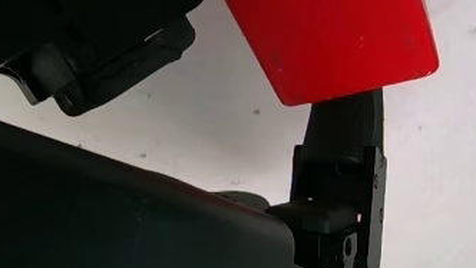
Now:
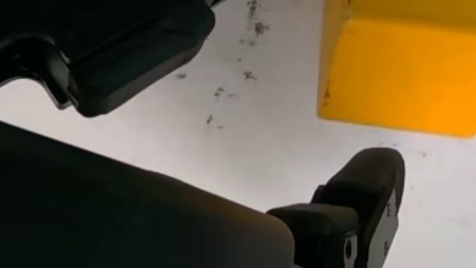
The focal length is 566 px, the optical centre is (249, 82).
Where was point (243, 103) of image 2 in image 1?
out of view
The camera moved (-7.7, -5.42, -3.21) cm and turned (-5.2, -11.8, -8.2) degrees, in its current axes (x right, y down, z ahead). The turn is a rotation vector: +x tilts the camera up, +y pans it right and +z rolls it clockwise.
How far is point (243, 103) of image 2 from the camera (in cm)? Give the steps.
In image 1: out of view, so can't triangulate
Depth by eye ≈ 25.8 cm
